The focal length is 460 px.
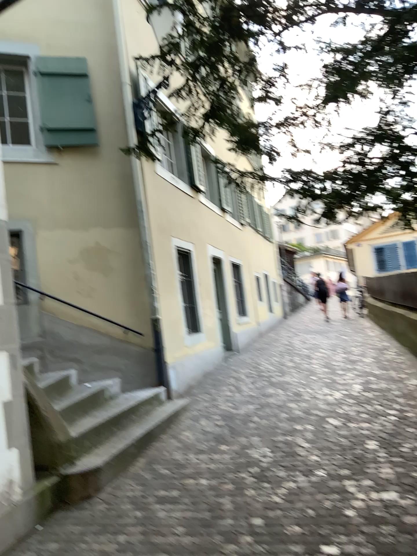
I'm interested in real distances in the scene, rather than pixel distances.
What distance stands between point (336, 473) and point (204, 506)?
1.03 metres

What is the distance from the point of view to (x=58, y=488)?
3.48 m

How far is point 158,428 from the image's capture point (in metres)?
4.96

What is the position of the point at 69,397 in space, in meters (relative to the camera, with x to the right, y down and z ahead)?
(-1.39, 1.20, 4.61)

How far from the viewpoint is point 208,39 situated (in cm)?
329

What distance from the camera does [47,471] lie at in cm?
353

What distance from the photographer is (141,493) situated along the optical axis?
352 centimetres

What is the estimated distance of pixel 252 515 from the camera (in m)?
3.03

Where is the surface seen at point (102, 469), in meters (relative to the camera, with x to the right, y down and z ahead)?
(-0.90, 1.62, 3.90)

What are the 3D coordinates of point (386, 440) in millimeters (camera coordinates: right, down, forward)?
(1524, 1414, 3994)

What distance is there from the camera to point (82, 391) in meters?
4.90

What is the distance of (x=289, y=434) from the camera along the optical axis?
14.7ft

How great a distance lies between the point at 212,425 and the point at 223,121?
10.2 feet

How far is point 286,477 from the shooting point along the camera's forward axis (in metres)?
3.52
